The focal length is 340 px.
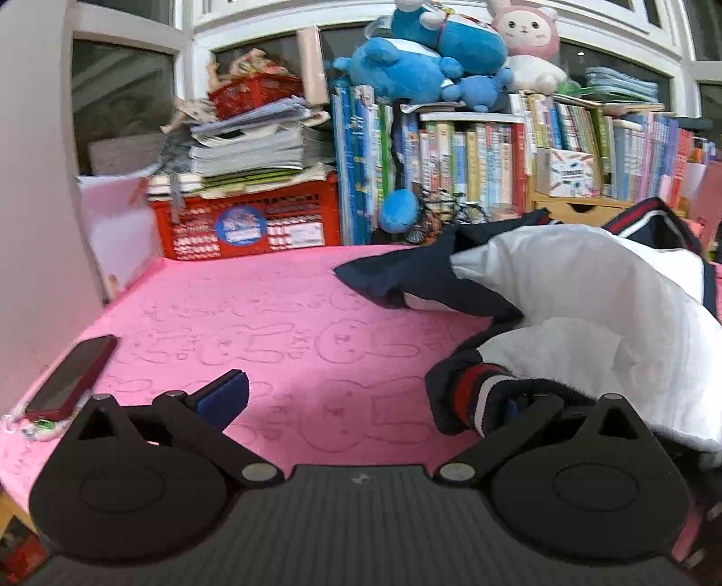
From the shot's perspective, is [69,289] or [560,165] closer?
[69,289]

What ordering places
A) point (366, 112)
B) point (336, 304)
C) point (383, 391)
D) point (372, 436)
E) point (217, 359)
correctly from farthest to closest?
point (366, 112)
point (336, 304)
point (217, 359)
point (383, 391)
point (372, 436)

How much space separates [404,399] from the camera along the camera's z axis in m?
0.249

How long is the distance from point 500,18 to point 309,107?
474 millimetres

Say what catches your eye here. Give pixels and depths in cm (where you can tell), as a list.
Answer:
- pink mat (253,325): 36.6 cm
- red crate (246,223): 57.1 cm
- dark phone (72,374)

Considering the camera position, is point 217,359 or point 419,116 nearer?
point 217,359

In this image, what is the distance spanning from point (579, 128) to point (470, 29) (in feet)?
1.012

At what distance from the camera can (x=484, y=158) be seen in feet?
1.854

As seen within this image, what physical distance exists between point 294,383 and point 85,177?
45.7cm

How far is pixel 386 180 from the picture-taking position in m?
0.562

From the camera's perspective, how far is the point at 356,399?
0.254 metres

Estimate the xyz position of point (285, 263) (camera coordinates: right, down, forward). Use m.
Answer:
(-0.119, -0.047, 0.533)

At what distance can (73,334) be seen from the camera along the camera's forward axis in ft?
1.152

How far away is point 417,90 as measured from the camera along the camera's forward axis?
0.506 m

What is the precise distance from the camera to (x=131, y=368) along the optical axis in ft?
0.962

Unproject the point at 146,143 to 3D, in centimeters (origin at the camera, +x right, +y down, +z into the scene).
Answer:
(-42.7, -30.0, 53.1)

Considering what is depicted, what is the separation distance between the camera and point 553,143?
55.7cm

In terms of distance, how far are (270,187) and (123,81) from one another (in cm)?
42.9
